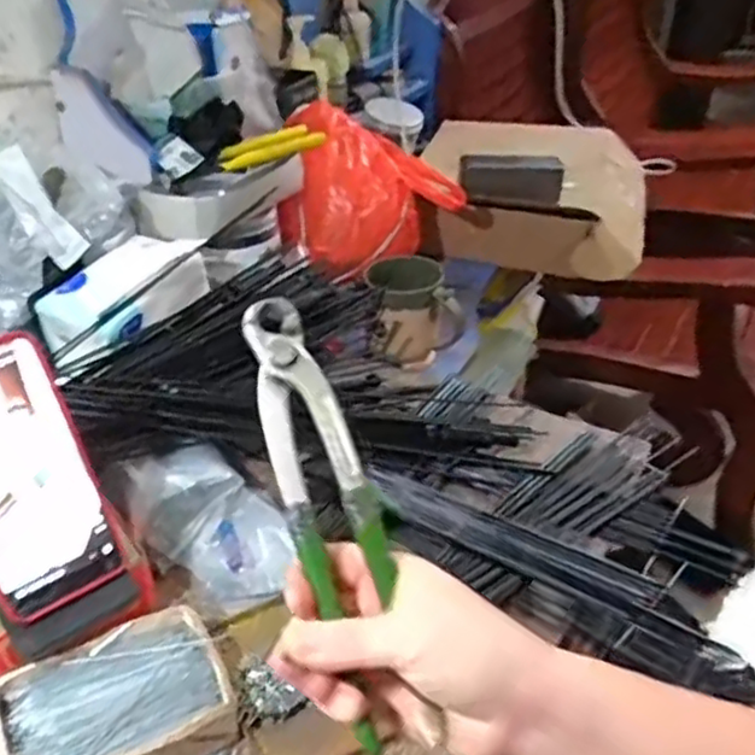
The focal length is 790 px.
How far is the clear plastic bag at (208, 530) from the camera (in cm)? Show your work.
Endpoints: (147, 457), (277, 598)
Real size: about 14.0 cm
Size in pixels = sqrt((277 - 147)^2 + (598 - 457)^2) = 192 px
Distance from the camera = focal length * real size / size in pixels = 790 * 14.0 / 192 = 57.6 cm
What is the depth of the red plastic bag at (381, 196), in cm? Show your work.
Endpoints: (298, 109), (460, 210)
Real size: about 23.1 cm
Size in pixels = sqrt((460 - 298)^2 + (210 - 109)^2) = 191 px
Distance from the camera = focal length * real size / size in pixels = 790 * 23.1 / 191 = 95.5 cm
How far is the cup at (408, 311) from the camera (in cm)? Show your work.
Endpoints: (401, 256), (427, 364)
Real size: about 12.1 cm
Size in pixels = sqrt((427 - 401)^2 + (364 - 256)^2) = 111 px
Distance from the camera = focal length * real size / size in pixels = 790 * 12.1 / 111 = 86.1 cm
